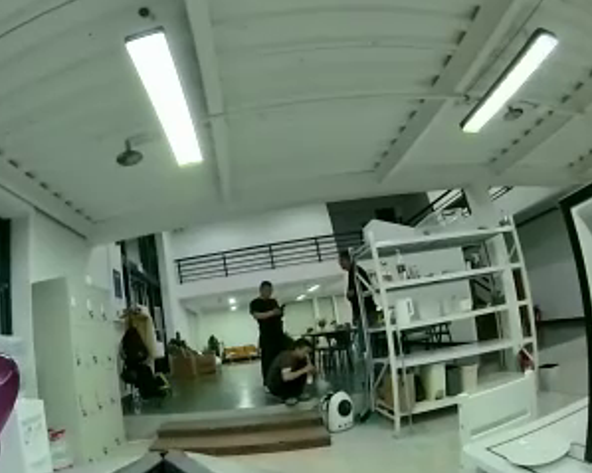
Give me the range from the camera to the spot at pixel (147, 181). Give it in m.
Approx. 2.90m.

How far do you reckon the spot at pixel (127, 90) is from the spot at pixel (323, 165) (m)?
Approx. 2.31m.

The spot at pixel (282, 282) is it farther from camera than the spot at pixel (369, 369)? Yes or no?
Yes.

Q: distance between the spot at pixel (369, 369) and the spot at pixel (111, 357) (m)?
Approx. 2.83m.

